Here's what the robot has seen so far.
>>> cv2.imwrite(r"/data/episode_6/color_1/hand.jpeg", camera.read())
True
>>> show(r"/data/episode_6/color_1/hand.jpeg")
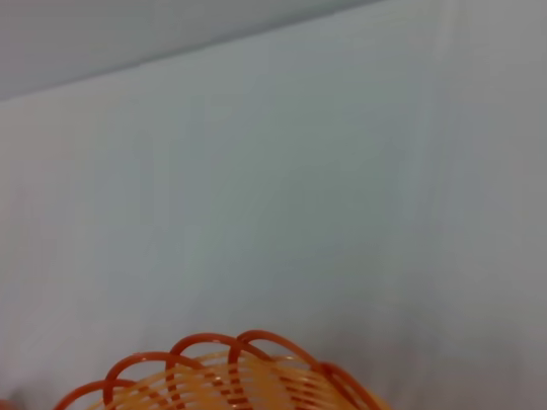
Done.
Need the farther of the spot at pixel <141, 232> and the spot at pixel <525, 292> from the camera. the spot at pixel <141, 232>
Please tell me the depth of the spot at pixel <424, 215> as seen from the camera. 274 mm
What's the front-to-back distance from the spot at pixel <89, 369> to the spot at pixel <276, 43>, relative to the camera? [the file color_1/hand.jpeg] 57 mm
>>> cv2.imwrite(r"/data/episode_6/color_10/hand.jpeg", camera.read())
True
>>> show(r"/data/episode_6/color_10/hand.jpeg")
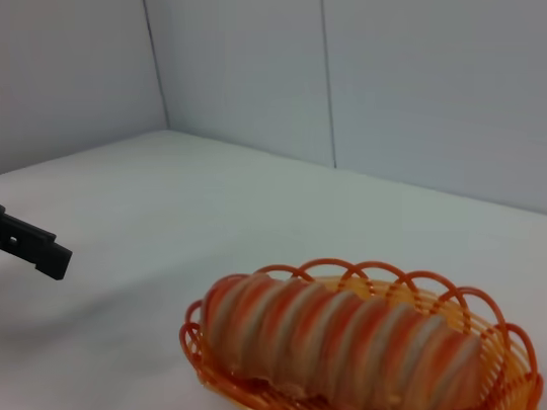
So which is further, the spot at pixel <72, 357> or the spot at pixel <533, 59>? the spot at pixel <533, 59>
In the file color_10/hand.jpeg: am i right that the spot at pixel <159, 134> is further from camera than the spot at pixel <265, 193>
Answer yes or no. yes
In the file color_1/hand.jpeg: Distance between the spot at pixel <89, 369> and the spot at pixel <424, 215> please 195 mm
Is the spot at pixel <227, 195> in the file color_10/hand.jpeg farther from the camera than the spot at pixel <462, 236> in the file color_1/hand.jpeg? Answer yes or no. yes
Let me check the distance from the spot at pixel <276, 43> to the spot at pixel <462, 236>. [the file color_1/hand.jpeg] 190 mm
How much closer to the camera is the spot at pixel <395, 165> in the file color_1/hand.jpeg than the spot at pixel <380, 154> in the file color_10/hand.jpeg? 344 mm
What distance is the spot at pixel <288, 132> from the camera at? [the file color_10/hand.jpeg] 751 mm
